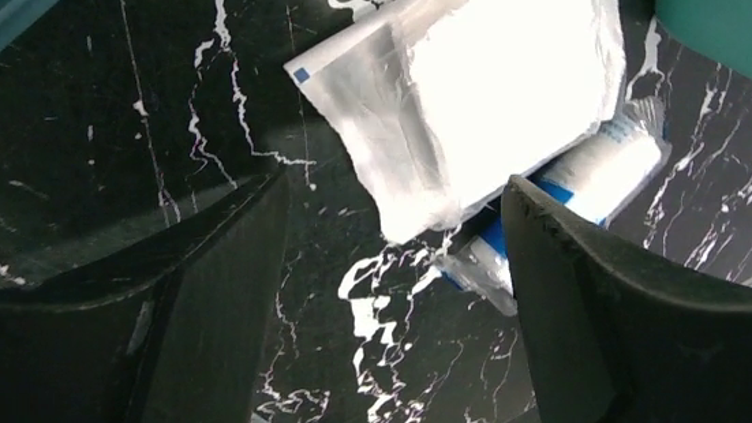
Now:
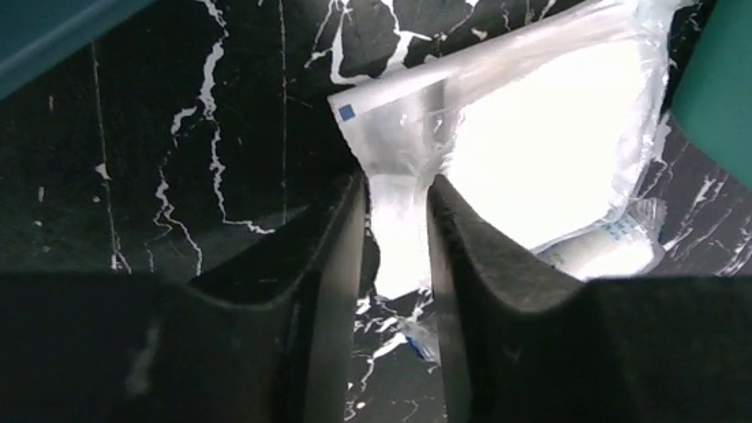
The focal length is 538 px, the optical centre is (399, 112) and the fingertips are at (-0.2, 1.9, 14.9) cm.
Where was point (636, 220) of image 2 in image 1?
[635, 120]
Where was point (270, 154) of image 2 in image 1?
[285, 83]
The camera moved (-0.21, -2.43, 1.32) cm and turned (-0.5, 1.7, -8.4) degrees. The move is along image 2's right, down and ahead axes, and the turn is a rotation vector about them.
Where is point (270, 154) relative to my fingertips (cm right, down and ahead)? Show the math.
Match in image 1: (285, 83)
Lens distortion: small
Corrected for the turn = (285, 83) rotated by (0.5, -1.7, 8.4) degrees = (274, 60)
Shift in y = 60 − 154 = -94 px
Pixels from centre = 60 − 112 = -52 px
Depth = (focal length × move down − pixels from centre × move ahead) / shift = (538 × (-2.43) − (-52) × 1.32) / (-94) = (-1307.34 − (-68.64)) / (-94) = -1238.7 / (-94) = 13.2 cm
Right of the camera = (x − centre x) × depth / focal length = (270 − 399) × 13.2 / 538 = -3.2 cm
Down from the camera = (y − centre y) × depth / focal length = (154 − 112) × 13.2 / 538 = 1.0 cm
Offset = (right, down, depth) − fingertips = (-3.2, 1.0, 13.2) − (-0.2, 1.9, 14.9) = (-3.0, -0.9, -1.7) cm
Between the fingers? no
